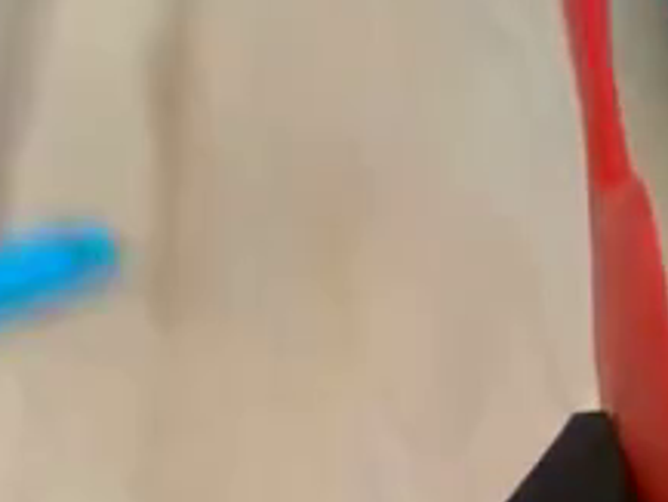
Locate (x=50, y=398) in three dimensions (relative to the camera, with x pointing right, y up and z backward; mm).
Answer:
(-76, -41, -296)

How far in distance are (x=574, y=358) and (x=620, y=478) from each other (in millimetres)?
221

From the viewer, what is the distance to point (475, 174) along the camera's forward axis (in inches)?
12.92

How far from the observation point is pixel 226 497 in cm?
28.3

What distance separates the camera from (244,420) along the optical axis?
0.960 feet

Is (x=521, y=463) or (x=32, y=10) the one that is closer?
(x=521, y=463)

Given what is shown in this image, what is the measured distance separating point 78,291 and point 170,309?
0.088ft

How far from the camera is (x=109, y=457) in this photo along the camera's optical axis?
0.29m

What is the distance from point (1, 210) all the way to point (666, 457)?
0.890ft

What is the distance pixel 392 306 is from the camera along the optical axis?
30.8cm

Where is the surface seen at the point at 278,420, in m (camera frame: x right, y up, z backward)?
(-0.014, -0.048, -0.292)

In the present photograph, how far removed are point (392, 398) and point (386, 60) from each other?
0.399 feet

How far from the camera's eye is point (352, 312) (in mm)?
307

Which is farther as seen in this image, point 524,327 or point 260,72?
point 260,72

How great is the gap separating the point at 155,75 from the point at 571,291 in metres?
0.15

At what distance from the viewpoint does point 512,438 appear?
0.946 ft

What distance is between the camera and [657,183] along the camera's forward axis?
327mm

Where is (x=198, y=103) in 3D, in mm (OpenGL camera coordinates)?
(-41, 48, -340)

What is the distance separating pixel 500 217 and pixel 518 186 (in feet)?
0.04

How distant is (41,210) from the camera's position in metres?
0.32
